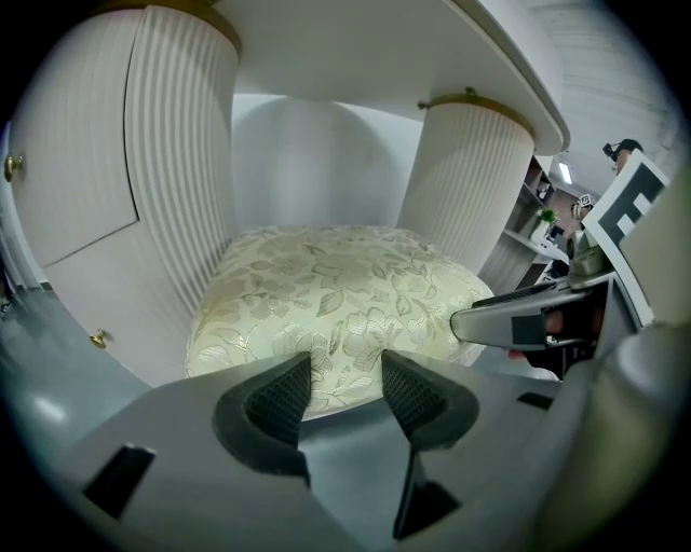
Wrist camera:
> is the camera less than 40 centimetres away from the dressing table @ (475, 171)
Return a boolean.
true
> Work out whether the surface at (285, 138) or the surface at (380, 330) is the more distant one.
surface at (285, 138)
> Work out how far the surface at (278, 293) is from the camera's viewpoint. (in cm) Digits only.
11.2
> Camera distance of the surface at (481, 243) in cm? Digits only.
30.6
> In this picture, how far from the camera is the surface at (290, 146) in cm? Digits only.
44.6
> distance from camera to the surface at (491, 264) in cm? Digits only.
91.5
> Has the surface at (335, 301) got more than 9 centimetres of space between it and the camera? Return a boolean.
true
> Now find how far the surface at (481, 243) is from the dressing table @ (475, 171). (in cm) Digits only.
15.5
